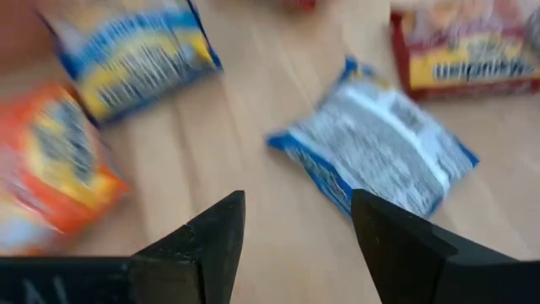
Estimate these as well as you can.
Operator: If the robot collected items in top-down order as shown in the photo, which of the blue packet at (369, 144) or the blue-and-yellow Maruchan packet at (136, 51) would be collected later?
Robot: The blue packet
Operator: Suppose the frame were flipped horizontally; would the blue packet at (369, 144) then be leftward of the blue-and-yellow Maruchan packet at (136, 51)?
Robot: Yes
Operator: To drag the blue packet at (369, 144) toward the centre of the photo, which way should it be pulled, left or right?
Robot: Left
